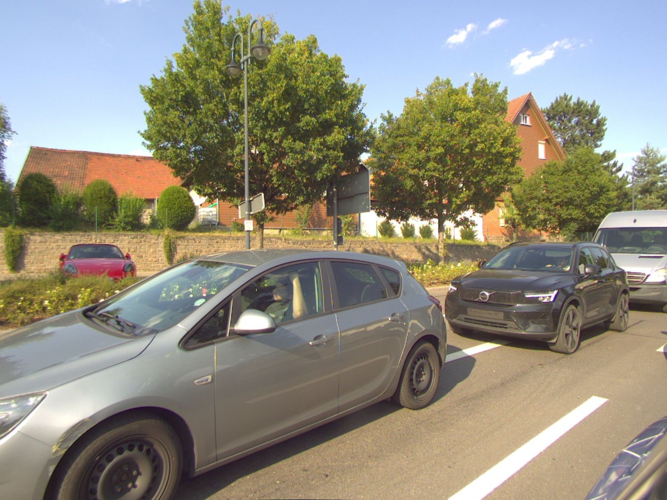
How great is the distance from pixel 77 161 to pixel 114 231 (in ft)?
74.3

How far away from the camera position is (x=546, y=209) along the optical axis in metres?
24.6

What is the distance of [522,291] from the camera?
19.9 ft

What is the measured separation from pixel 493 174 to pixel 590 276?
37.5 feet

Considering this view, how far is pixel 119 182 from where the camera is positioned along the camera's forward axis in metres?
36.6

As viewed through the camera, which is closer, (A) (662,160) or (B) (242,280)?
(B) (242,280)

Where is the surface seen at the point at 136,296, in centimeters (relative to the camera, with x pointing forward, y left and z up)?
(336, 165, -37)

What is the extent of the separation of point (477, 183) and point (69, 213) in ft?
65.1

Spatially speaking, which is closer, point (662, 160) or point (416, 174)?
point (416, 174)

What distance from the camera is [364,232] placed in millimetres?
30401

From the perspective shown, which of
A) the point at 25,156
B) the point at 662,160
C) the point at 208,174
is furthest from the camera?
the point at 662,160

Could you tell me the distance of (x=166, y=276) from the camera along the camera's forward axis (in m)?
3.54

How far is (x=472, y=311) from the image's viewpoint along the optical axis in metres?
6.59

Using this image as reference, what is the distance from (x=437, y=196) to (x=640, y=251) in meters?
8.00

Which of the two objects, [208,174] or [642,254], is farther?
[208,174]

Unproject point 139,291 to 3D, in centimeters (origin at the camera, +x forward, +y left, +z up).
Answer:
(338, 164, -34)

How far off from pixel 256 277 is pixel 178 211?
20.6 metres

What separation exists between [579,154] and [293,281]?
25817mm

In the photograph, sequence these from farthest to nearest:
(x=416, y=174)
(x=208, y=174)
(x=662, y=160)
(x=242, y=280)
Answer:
1. (x=662, y=160)
2. (x=416, y=174)
3. (x=208, y=174)
4. (x=242, y=280)

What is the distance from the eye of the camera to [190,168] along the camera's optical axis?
12900mm

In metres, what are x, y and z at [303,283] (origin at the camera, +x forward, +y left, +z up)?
(3.14, 0.23, -0.25)

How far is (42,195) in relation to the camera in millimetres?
18989

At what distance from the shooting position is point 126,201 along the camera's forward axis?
20902mm
